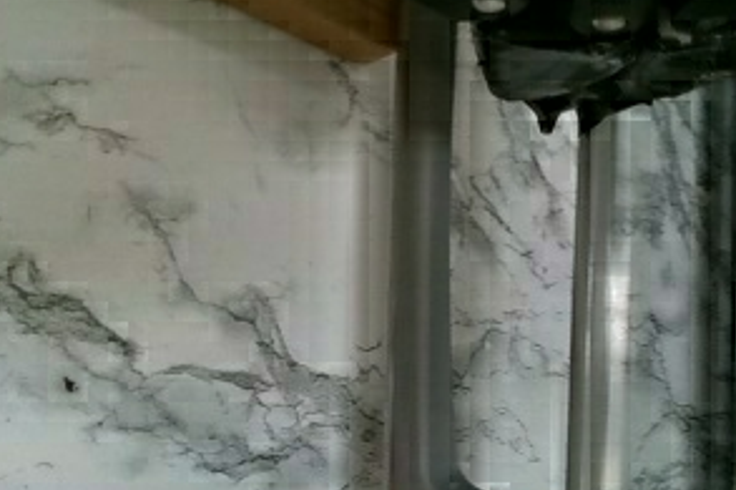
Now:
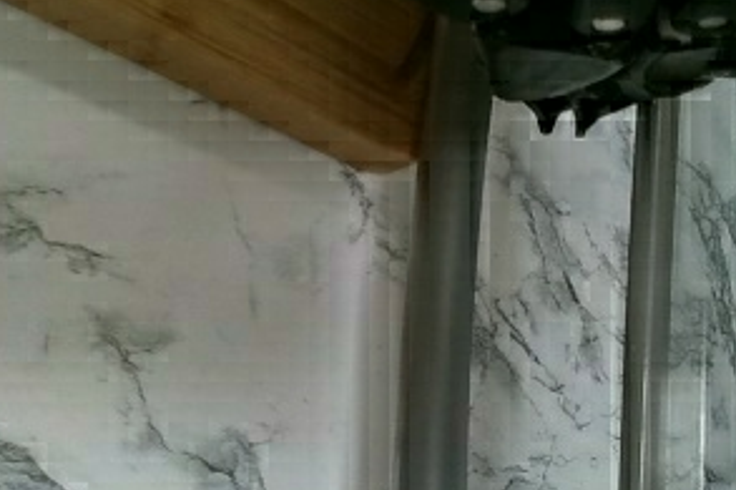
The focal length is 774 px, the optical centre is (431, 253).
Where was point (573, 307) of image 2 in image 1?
[540, 183]
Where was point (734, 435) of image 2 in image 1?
[681, 293]
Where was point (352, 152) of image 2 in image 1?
[338, 43]
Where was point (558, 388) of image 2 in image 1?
[527, 253]
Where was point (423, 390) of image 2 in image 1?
[411, 245]
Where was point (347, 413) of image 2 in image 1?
[346, 273]
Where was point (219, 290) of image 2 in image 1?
[230, 168]
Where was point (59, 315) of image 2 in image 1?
[97, 189]
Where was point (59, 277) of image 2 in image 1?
[94, 157]
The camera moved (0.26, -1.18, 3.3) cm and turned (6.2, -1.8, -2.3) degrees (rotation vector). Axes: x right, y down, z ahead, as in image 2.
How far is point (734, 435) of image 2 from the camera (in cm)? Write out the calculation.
In image 1: (681, 293)
Lens distortion: small
Without the rotation = (681, 293) rotated by (-6.2, 1.8, 2.3) degrees = (708, 389)
Parallax in y = 389 - 435 = -46 px
Pixels from centre = 389 - 253 = 136 px
Depth = (focal length · move down - pixels from centre · move ahead) / parallax = (774 · (-1.18) - 136 · 3.3) / (-46) = (-913.32 - 448.8) / (-46) = -1362.12 / (-46) = 29.6 cm
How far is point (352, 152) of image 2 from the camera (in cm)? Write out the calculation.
In image 1: (338, 43)
Lens distortion: small
Without the rotation = (338, 43) rotated by (-6.2, 1.8, 2.3) degrees = (371, 128)
Parallax in y = 128 - 152 = -24 px
Pixels from centre = 128 - 253 = -125 px
Depth = (focal length · move down - pixels from centre · move ahead) / parallax = (774 · (-1.18) - (-125) · 3.3) / (-24) = (-913.32 - (-412.5)) / (-24) = -500.82 / (-24) = 20.9 cm
